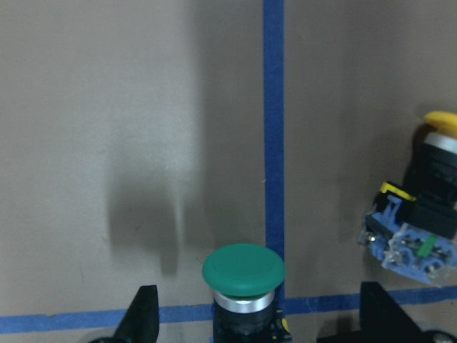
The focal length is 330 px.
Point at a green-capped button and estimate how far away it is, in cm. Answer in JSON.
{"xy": [238, 269], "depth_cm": 14.9}
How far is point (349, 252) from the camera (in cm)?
18.1
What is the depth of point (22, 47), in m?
0.145
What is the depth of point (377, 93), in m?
0.165
